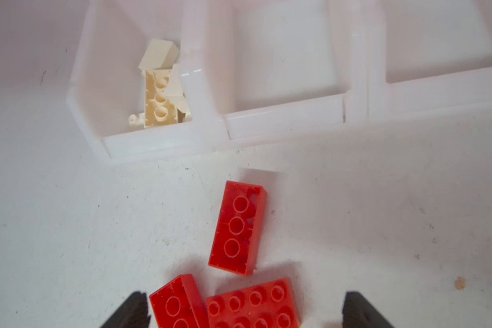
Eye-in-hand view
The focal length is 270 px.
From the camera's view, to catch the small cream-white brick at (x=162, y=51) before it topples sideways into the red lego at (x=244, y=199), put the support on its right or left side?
right
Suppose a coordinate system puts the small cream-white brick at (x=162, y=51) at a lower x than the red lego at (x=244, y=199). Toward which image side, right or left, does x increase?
right
